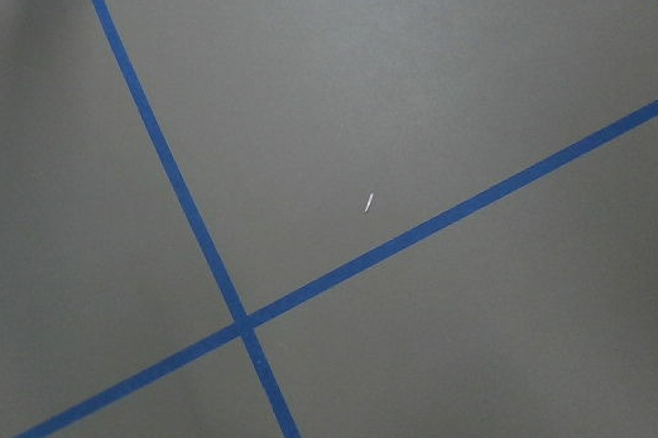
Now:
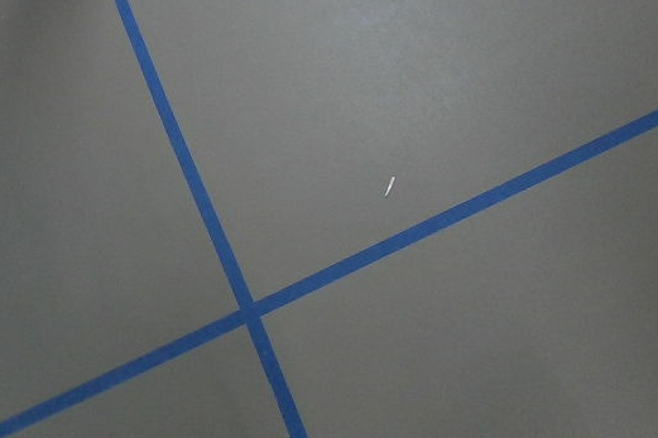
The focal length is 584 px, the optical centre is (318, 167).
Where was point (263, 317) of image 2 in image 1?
[256, 329]
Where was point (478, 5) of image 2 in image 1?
[447, 26]
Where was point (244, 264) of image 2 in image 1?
[237, 280]
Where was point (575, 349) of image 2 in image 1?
[541, 348]
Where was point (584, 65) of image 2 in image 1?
[547, 81]
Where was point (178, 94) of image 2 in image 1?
[169, 119]
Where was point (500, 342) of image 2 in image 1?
[473, 345]
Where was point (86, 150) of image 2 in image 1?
[85, 177]
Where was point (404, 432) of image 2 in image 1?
[388, 429]
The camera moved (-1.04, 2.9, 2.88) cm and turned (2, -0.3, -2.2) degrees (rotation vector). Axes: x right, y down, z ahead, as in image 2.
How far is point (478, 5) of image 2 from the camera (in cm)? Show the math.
Same point in image 1: (447, 26)
Lens distortion: small
Without the rotation = (447, 26) rotated by (-2, 0.3, 2.2) degrees = (454, 52)
Parallax in y = 52 - 5 = 47 px
Pixels from centre = 52 - 167 = -115 px
Depth = (focal length * move down - pixels from centre * move ahead) / parallax = (584 * 2.9 - (-115) * 2.88) / 47 = (1693.6 - (-331.2)) / 47 = 2024.8 / 47 = 43.1 cm
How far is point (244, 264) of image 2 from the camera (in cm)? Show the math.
Same point in image 1: (237, 280)
Lens distortion: small
Without the rotation = (237, 280) rotated by (-2, 0.3, 2.2) degrees = (235, 298)
Parallax in y = 298 - 264 = 34 px
Pixels from centre = 298 - 167 = 131 px
Depth = (focal length * move down - pixels from centre * move ahead) / parallax = (584 * 2.9 - 131 * 2.88) / 34 = (1693.6 - 377.28) / 34 = 1316.32 / 34 = 38.7 cm
